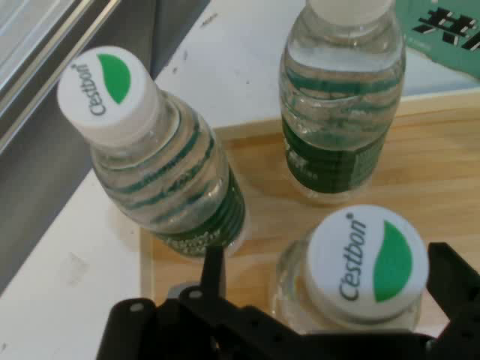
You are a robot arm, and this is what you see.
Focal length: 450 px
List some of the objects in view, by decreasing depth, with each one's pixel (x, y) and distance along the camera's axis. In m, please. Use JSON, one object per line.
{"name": "green sign", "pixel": [448, 31], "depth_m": 0.328}
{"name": "wooden tray", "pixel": [427, 172], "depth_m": 0.326}
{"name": "clear plastic water bottle", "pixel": [343, 66], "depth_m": 0.186}
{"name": "clear plastic water bottle", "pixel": [153, 154], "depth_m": 0.185}
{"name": "clear plastic water bottle", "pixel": [364, 268], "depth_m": 0.133}

